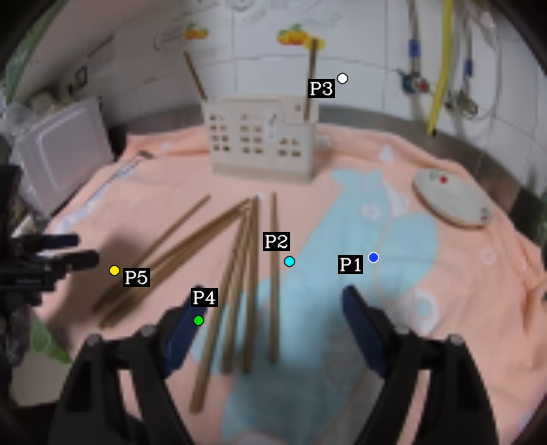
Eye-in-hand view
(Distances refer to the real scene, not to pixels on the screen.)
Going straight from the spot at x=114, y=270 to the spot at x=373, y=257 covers 0.321 metres.
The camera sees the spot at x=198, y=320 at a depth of 0.095 metres.
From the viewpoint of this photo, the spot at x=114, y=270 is 0.211 metres away.
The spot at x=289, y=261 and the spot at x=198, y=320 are 0.143 metres apart.
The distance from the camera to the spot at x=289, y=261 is 0.226 metres.
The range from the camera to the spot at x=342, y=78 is 0.335 metres.
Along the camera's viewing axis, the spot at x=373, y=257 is 0.222 metres out.
